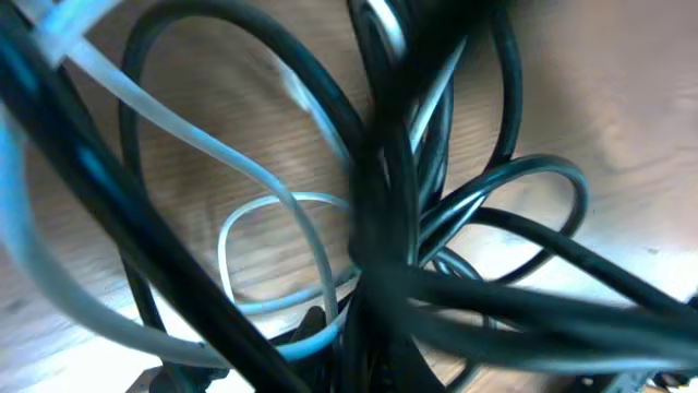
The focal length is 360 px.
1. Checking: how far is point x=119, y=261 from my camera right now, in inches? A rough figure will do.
About 6 in
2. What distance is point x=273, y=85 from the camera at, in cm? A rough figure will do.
About 18 cm
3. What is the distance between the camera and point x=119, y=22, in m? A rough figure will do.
About 0.15 m
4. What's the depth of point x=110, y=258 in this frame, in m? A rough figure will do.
About 0.15 m
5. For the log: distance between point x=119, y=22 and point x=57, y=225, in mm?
About 89 mm
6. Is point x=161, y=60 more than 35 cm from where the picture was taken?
No
